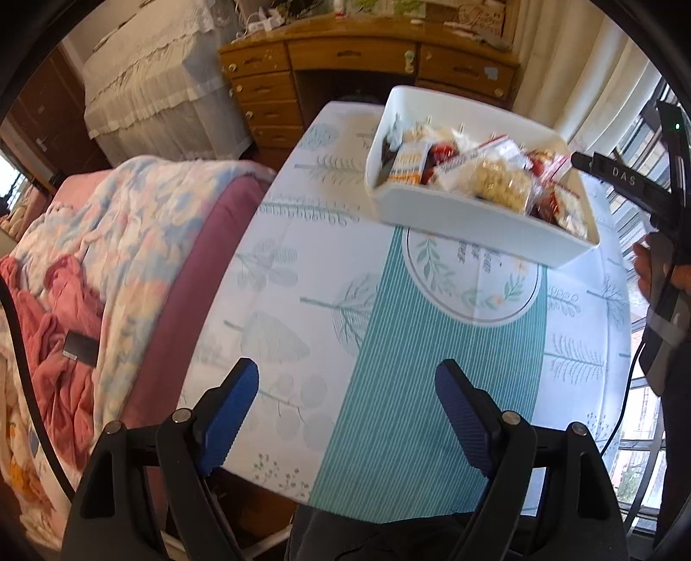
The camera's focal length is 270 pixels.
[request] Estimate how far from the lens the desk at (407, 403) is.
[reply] 0.262 m.
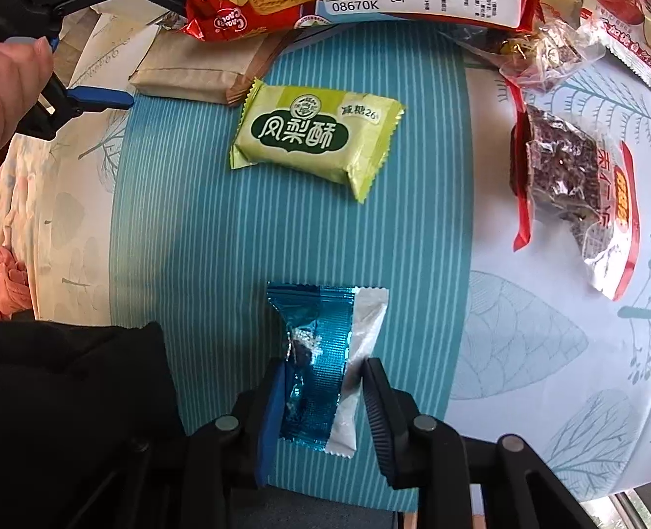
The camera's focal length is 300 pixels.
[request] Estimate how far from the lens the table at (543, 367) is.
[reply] 0.105 m.
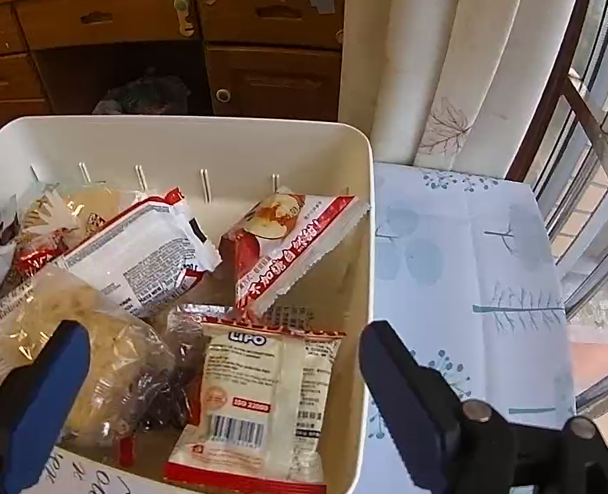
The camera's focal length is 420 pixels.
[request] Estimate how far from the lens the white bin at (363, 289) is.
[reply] 0.217 m.
